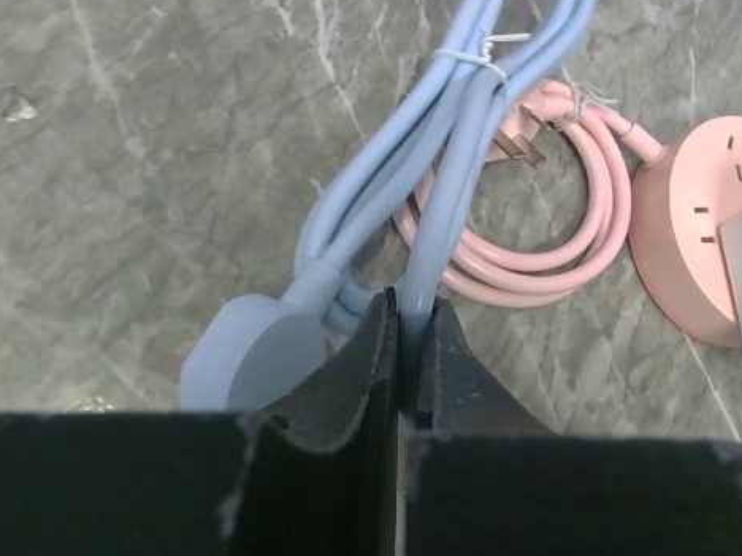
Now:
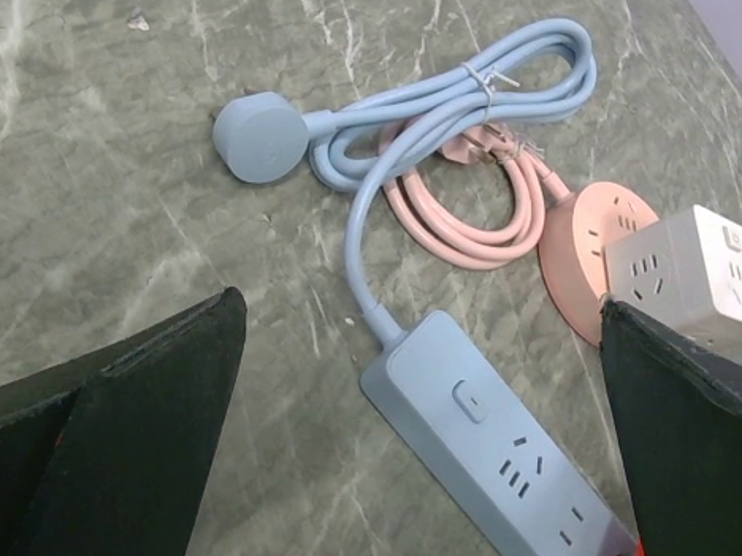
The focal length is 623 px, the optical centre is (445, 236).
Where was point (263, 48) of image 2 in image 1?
[200, 79]
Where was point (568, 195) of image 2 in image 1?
[661, 153]
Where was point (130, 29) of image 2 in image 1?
[11, 124]
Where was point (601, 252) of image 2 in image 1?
[715, 236]
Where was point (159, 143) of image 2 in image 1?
[86, 280]
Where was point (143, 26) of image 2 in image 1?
[27, 112]
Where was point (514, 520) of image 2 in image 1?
out of view
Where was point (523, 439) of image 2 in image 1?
hidden
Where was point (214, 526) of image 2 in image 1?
out of view
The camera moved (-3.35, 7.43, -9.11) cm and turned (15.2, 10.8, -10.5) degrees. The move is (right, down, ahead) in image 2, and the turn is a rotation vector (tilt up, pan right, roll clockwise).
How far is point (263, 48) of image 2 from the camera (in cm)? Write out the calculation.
Match in image 1: (200, 79)
Lens distortion: small
With the camera's turn undone = (200, 79) rotated by (-15.2, -10.8, 10.5) degrees = (87, 186)
Parallax in x = 87 - 263 = -176 px
Pixels from centre = 87 - 445 = -358 px
Depth = (focal length * move right - pixels from centre * move ahead) / parallax = (623 * (-3.35) - (-358) * (-9.11)) / (-176) = (-2087.05 - 3261.38) / (-176) = -5348.43 / (-176) = 30.4 cm
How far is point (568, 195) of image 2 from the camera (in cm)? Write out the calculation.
Match in image 1: (661, 153)
Lens distortion: small
With the camera's turn undone = (661, 153) rotated by (-15.2, -10.8, 10.5) degrees = (533, 348)
Parallax in y = 348 - 195 = 153 px
Pixels from centre = 348 - 236 = 112 px
Depth = (focal length * move down - pixels from centre * move ahead) / parallax = (623 * 7.43 - 112 * (-9.11)) / 153 = (4628.89 - (-1020.32)) / 153 = 5649.21 / 153 = 36.9 cm
